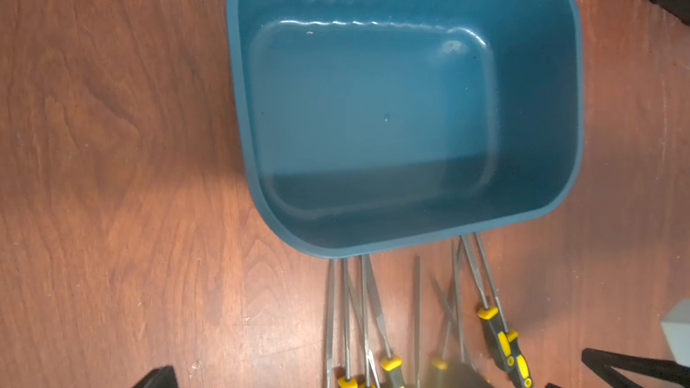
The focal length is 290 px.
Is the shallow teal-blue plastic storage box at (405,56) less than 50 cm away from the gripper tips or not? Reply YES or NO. YES
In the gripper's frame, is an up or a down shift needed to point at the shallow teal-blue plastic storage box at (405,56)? up
